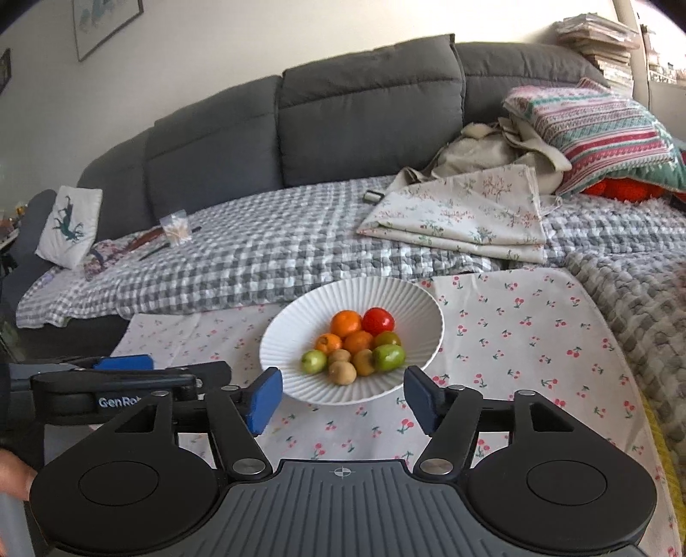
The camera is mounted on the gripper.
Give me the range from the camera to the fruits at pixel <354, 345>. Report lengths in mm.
Roughly 359 mm.
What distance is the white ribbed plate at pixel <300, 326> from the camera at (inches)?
About 16.6 in from the camera.
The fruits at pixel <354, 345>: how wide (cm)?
Probably around 10.6 cm.
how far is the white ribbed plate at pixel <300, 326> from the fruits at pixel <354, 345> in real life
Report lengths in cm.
Roughly 9.4 cm.
